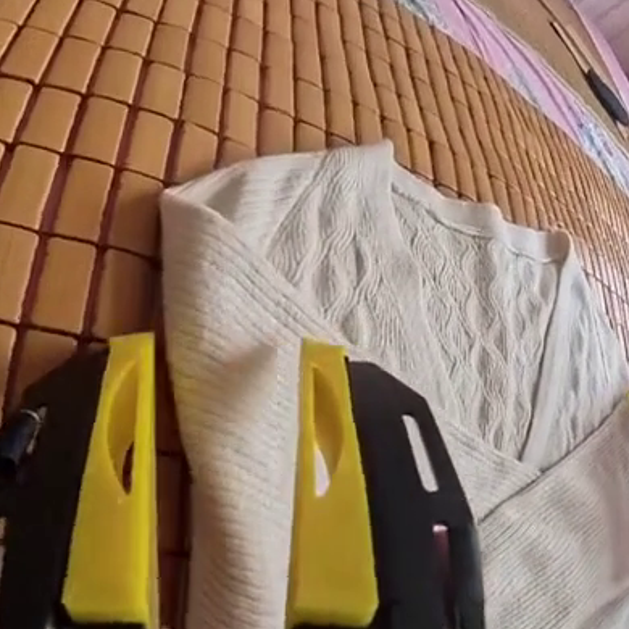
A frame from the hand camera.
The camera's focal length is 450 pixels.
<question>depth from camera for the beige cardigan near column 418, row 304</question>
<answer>26.9 cm</answer>
